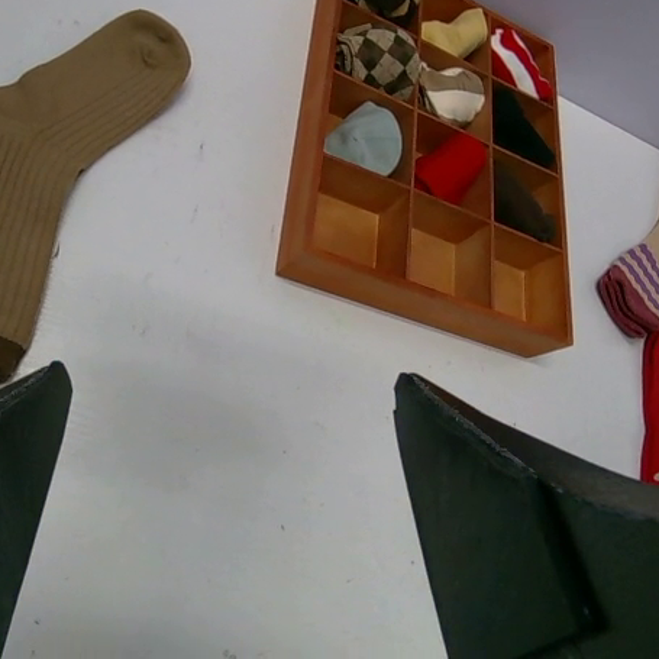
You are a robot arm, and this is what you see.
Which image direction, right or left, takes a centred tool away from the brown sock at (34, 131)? right
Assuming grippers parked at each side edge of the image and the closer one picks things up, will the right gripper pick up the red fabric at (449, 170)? yes
